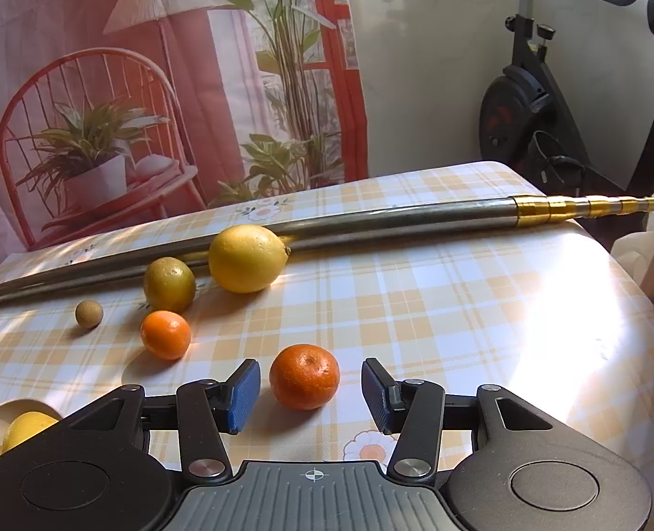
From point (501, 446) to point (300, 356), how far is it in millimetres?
139

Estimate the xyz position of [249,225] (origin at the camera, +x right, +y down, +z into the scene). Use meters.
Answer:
(-0.061, -0.032, 0.271)

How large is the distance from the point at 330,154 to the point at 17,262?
0.793 metres

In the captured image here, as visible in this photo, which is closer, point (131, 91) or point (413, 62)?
point (131, 91)

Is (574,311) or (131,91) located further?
(131,91)

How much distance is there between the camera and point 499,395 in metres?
0.081

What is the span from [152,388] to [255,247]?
0.130 meters

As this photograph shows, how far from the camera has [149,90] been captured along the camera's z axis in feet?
1.911

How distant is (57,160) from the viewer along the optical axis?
0.522 meters

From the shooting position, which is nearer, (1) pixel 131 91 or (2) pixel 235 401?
(2) pixel 235 401

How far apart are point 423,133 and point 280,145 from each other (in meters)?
0.689

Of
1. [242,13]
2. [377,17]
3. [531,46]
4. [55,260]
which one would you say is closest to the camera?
[55,260]

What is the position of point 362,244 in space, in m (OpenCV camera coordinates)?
(0.032, -0.019, 0.314)

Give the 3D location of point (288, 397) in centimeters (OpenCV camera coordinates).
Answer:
(-2.0, 7.1, 17.9)

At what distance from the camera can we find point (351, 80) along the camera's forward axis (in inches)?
33.31

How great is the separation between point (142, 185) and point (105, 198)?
87 millimetres

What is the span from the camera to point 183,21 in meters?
0.546

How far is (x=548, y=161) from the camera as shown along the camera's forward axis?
1.797ft

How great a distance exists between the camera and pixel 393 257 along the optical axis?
0.968ft

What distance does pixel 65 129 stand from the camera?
506 mm

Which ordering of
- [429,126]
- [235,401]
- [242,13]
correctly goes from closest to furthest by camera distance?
[235,401]
[242,13]
[429,126]

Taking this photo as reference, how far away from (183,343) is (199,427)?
17.8cm

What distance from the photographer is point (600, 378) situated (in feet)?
0.544
